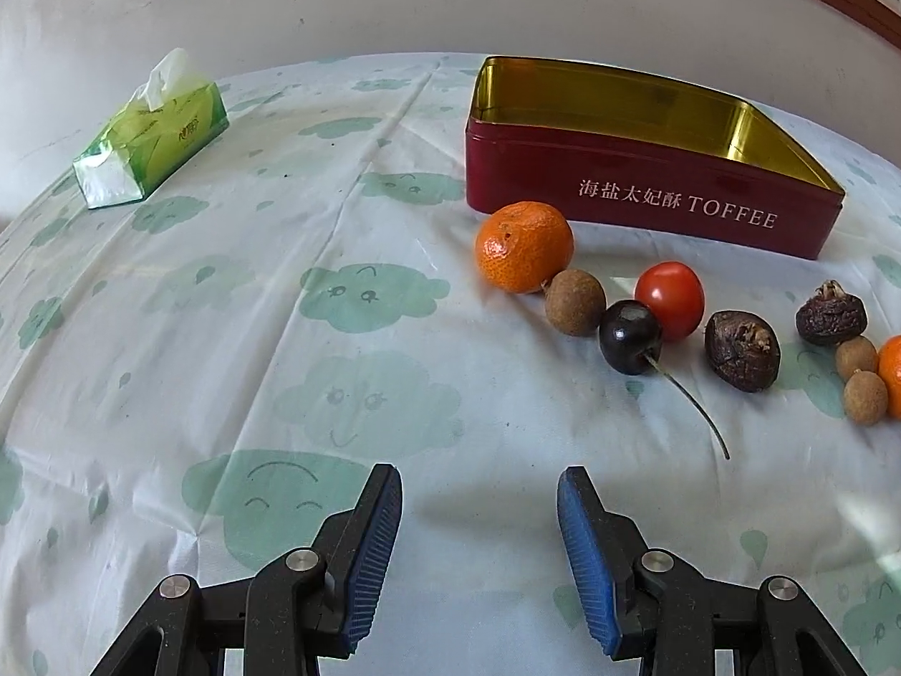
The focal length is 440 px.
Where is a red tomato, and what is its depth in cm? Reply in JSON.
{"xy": [669, 300], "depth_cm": 15.6}
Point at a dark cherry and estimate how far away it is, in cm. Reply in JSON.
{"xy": [629, 335], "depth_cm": 14.6}
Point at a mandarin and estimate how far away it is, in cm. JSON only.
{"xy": [523, 246], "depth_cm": 16.3}
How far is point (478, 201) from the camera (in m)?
0.22
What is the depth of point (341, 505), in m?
0.13
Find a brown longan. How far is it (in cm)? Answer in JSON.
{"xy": [574, 301], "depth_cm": 15.9}
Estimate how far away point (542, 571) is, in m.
0.12
